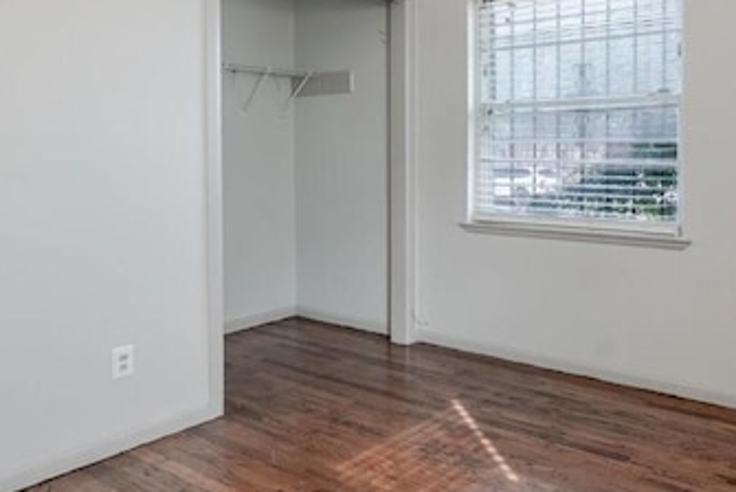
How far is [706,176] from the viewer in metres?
3.05

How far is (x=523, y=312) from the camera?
3876mm

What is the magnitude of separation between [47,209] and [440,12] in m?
2.35

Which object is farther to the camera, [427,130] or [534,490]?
[427,130]

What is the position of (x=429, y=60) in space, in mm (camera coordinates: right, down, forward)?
(372, -1113, 4115)

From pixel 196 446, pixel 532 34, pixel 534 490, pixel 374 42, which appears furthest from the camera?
pixel 374 42

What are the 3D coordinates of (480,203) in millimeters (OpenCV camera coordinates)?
(665, -254, 4078)

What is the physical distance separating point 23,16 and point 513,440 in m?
2.46

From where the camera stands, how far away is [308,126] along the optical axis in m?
4.98

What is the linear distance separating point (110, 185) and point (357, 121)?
199cm

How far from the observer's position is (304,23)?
4.90m

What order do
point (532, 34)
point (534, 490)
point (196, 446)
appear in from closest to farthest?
1. point (534, 490)
2. point (196, 446)
3. point (532, 34)

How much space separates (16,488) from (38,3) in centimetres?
173

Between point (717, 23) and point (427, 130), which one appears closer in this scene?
point (717, 23)

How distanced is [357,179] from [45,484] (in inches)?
97.6

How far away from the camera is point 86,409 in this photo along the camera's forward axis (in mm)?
3011

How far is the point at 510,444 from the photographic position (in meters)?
2.91

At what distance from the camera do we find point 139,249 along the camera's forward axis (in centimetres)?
309

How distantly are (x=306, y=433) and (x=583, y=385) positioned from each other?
1.39m

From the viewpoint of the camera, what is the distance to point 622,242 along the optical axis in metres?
3.39

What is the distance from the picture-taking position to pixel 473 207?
4083mm

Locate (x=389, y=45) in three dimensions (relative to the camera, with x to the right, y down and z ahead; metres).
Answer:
(0.14, -1.24, 4.25)

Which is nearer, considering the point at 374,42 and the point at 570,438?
the point at 570,438
